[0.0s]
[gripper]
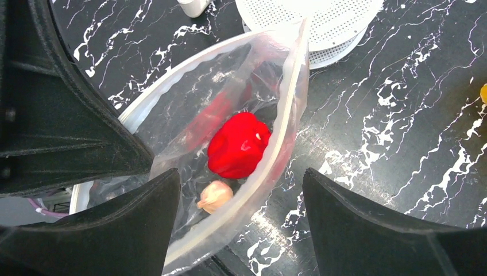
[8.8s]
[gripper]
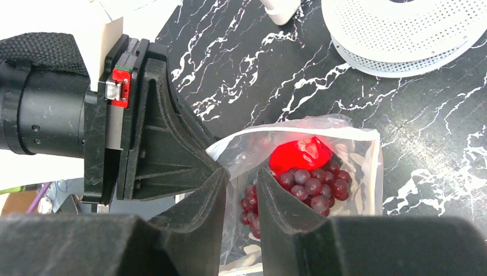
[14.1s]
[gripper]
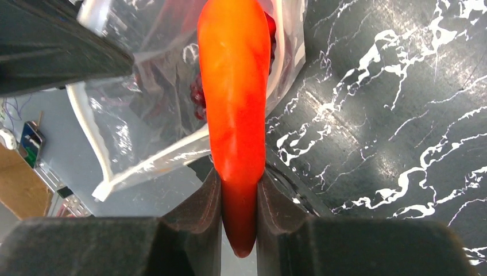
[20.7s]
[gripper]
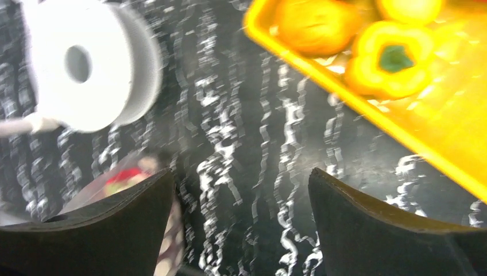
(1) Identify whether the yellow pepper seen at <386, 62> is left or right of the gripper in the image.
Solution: Right
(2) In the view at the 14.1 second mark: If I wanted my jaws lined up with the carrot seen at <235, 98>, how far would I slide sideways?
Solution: Left: 0.2 cm
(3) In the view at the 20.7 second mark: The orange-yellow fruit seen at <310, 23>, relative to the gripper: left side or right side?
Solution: Right
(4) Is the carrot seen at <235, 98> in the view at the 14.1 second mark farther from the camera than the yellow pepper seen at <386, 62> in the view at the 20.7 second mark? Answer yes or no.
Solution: No
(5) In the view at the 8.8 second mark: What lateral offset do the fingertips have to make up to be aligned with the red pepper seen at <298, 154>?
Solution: Right: 7.8 cm
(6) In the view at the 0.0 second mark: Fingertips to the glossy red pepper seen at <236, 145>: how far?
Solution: 16.2 cm
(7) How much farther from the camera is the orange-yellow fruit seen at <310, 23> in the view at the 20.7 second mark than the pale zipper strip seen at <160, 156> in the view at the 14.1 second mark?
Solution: 6.3 cm
